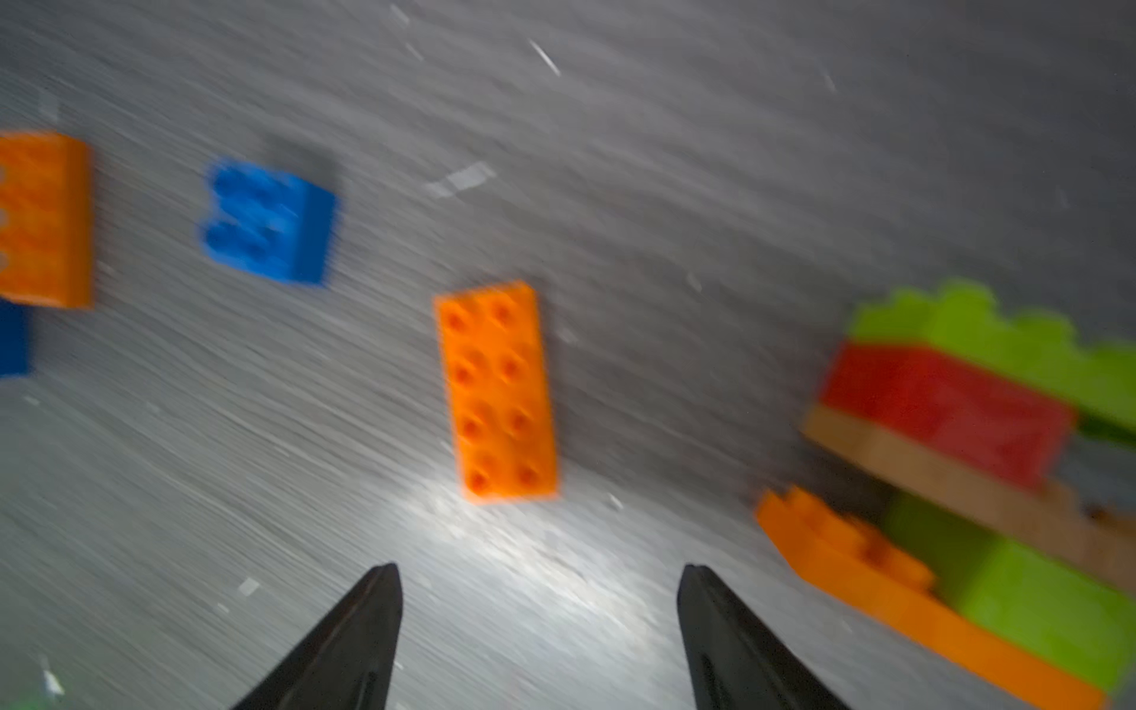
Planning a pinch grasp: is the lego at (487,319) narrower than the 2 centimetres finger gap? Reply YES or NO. NO
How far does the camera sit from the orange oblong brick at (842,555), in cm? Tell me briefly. Roughly 9.2 centimetres.
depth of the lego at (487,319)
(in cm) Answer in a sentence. It's 12.5 centimetres away.
